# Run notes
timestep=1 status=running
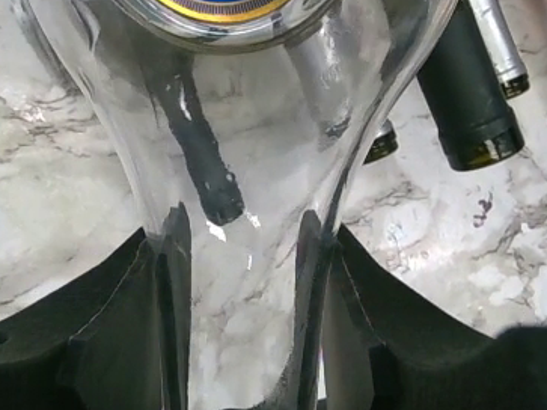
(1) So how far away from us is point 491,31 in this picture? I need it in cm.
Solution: 32.5 cm
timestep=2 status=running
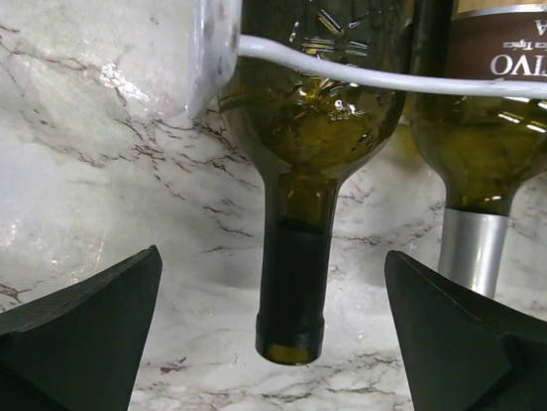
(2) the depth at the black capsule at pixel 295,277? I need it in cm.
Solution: 15.5 cm
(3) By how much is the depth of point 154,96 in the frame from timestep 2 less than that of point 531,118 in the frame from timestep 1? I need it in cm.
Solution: 20.9 cm
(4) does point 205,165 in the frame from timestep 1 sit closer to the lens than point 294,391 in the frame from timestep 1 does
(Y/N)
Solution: Y
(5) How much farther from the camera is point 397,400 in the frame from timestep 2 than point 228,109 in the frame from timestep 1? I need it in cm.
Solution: 14.9 cm
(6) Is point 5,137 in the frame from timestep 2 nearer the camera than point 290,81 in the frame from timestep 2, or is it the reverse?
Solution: point 290,81 in the frame from timestep 2
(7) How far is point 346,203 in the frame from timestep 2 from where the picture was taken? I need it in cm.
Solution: 21.8 cm
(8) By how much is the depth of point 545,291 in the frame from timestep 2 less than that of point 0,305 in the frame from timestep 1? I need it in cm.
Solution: 5.1 cm
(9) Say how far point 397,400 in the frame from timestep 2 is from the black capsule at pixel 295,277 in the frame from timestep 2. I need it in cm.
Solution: 15.3 cm
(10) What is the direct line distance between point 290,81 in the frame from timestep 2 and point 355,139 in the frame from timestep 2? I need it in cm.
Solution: 3.1 cm
